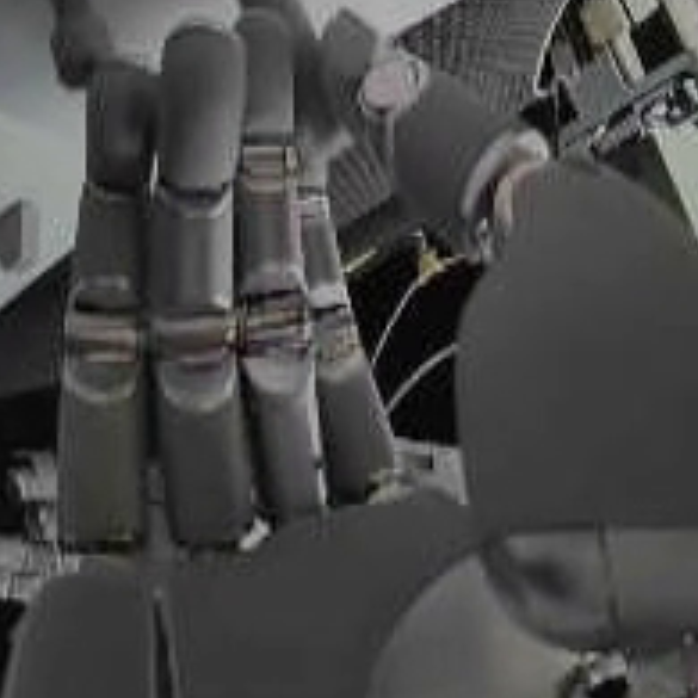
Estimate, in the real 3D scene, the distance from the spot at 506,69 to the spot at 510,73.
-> 1.2cm.
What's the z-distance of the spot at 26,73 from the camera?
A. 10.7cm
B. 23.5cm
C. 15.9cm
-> A.
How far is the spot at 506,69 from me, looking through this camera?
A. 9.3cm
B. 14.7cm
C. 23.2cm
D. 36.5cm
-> D.
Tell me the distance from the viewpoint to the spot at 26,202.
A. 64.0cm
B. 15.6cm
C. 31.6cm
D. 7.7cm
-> B.
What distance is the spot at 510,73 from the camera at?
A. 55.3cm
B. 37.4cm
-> B.
